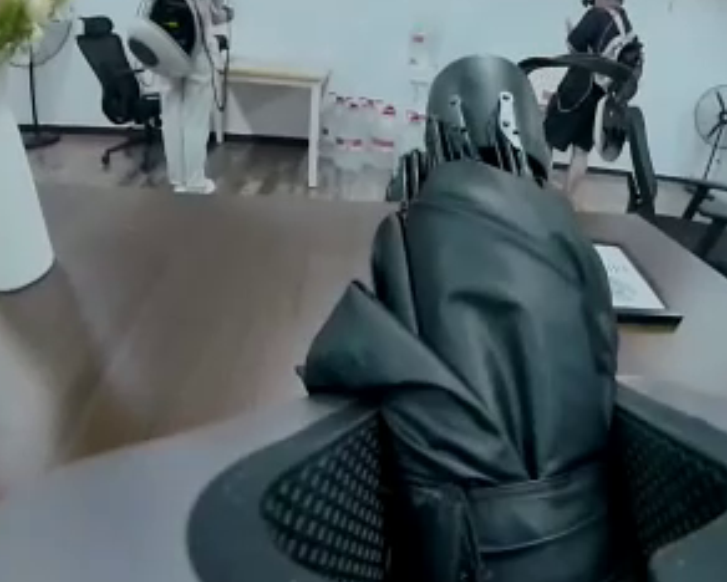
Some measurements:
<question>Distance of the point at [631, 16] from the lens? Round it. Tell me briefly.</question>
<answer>Approximately 2.3 m.</answer>
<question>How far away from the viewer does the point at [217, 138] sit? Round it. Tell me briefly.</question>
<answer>Approximately 3.1 m.</answer>
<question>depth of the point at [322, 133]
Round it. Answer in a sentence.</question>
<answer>I'd estimate 2.9 m.</answer>
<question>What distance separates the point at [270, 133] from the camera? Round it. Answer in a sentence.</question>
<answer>The point at [270, 133] sits about 3.1 m away.</answer>
